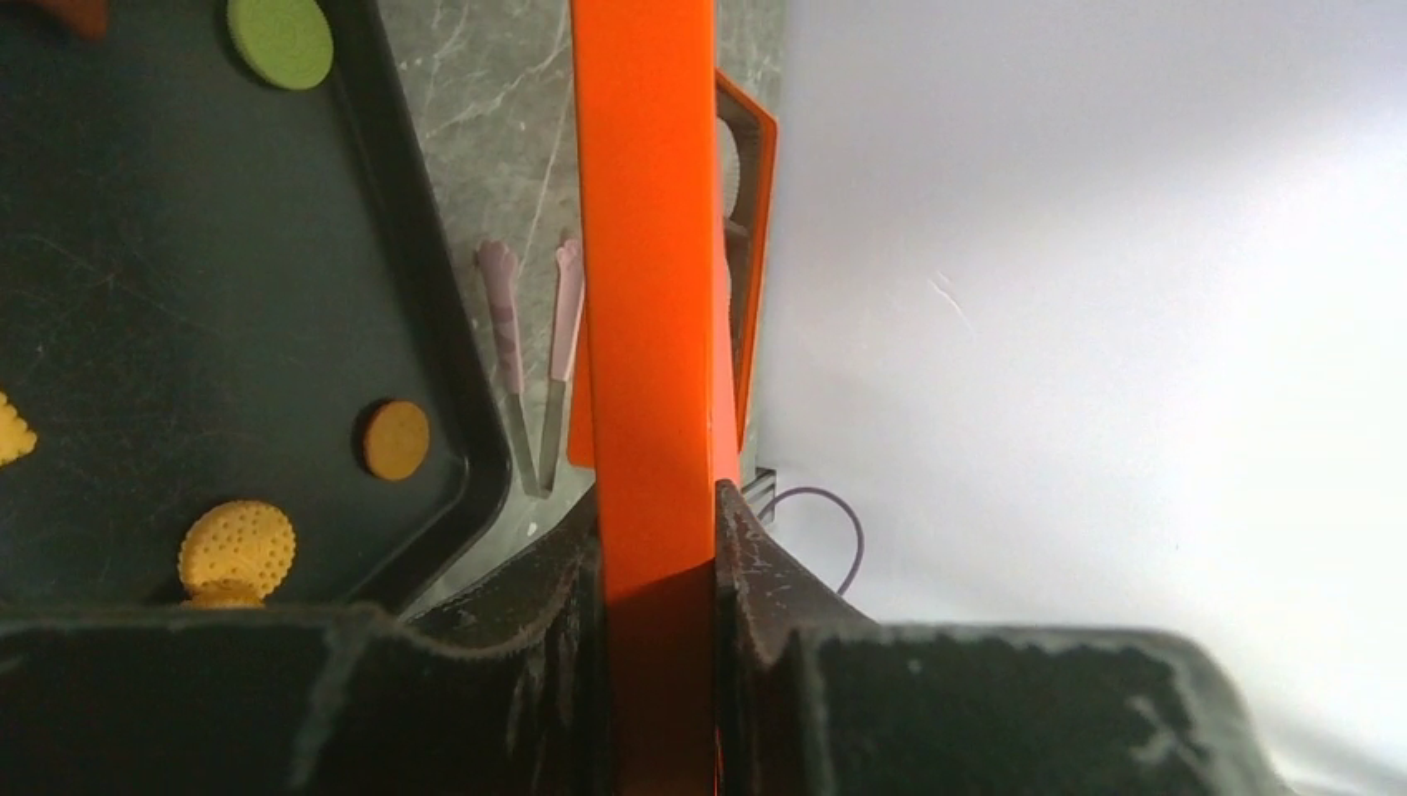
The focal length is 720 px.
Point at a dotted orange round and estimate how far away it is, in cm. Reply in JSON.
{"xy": [236, 546], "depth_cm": 31.2}
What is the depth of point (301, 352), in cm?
34.0
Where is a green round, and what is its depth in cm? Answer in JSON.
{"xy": [279, 37], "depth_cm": 30.3}
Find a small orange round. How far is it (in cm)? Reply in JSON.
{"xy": [395, 440], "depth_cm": 38.9}
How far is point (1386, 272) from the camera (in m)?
0.653
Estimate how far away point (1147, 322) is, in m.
0.742
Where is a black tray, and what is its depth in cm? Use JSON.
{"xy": [181, 249], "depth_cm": 28.8}
